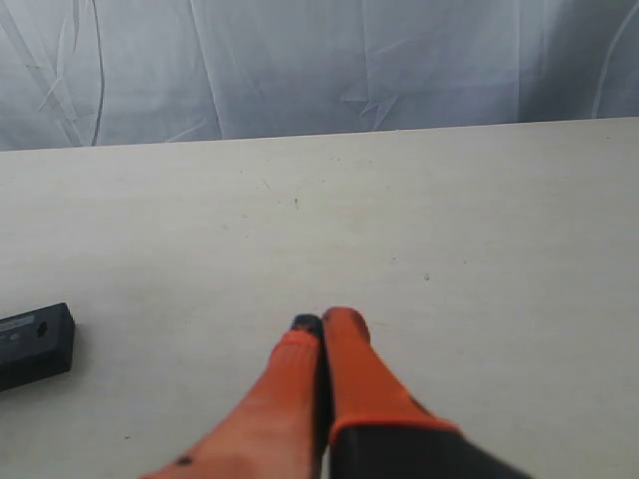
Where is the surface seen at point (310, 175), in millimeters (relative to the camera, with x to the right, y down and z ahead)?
(-10, -52, 565)

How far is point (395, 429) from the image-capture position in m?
0.070

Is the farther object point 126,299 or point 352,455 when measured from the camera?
point 126,299

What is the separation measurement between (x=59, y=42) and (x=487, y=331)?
2.374ft

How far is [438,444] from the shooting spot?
2.58 inches

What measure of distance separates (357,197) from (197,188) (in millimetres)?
188

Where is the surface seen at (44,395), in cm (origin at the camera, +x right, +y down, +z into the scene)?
(-18.8, 12.0, 34.0)

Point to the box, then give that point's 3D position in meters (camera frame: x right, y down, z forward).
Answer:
(31, 345), at (-0.200, 0.088, 0.347)

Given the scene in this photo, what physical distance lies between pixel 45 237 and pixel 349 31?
0.461 m

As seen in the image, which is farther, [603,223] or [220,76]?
[220,76]

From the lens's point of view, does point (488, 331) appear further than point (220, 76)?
No

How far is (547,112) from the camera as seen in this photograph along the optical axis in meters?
0.713

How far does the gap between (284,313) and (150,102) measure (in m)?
0.526

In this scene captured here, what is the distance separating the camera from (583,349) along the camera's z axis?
33.0cm

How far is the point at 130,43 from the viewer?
729 mm

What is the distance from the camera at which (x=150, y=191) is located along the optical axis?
1.866ft

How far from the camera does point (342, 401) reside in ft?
0.260

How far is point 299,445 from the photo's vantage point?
2.61 inches
